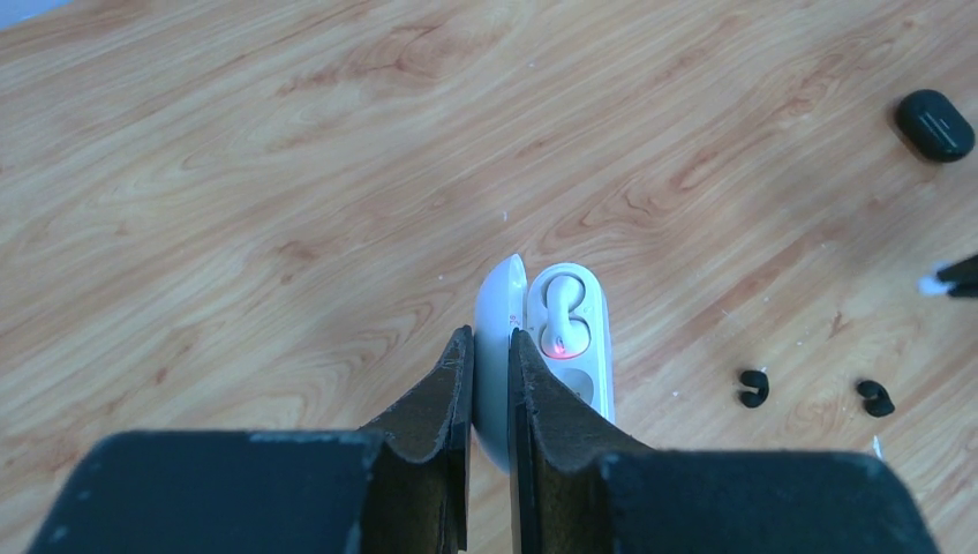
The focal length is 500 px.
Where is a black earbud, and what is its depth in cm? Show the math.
Position in the image: (752, 377)
Edge pixels: (754, 371), (754, 407)
Apparent size = 407 - 371 = 36 px
Physical size ≈ 2.6 cm
Distance = focal length × physical size / apparent size = 500 × 2.6 / 36 = 36.1 cm
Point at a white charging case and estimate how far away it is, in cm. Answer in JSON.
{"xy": [511, 306], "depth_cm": 14.4}
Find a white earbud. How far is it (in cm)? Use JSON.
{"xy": [565, 337], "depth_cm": 14.8}
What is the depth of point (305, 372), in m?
0.324
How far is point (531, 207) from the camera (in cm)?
36.6
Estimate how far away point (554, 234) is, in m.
0.364
